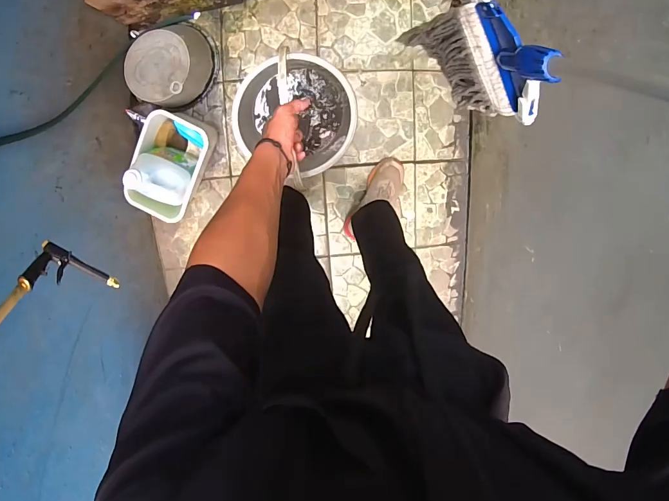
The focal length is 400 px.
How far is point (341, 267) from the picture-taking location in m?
1.394

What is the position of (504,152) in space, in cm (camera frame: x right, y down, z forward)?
(46.5, -26.6, 99.8)

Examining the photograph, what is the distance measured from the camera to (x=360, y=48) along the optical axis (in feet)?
3.675

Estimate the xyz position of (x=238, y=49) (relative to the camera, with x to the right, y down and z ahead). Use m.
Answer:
(-0.317, -0.613, 1.102)

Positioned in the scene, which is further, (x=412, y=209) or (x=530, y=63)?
(x=412, y=209)

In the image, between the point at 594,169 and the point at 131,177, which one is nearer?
the point at 594,169

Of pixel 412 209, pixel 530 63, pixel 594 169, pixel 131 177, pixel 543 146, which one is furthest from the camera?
pixel 412 209

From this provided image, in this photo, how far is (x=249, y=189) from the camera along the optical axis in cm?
45.7

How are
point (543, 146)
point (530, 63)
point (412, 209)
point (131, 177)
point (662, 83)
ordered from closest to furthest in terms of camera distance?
point (530, 63) < point (662, 83) < point (543, 146) < point (131, 177) < point (412, 209)

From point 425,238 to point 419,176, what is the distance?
230 mm

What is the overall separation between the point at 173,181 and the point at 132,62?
0.353 metres

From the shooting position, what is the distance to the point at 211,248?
379 mm

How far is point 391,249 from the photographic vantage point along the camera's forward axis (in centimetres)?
100.3

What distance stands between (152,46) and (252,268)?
86.1cm

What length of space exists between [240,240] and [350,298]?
41.21 inches

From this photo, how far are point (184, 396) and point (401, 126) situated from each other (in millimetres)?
1157

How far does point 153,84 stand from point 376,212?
2.408ft

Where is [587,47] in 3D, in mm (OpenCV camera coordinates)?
(468, -379, 562)

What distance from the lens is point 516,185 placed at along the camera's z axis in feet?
3.154

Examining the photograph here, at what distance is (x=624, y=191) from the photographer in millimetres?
537

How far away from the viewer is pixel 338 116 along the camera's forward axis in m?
0.870

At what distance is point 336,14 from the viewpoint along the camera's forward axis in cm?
108.6
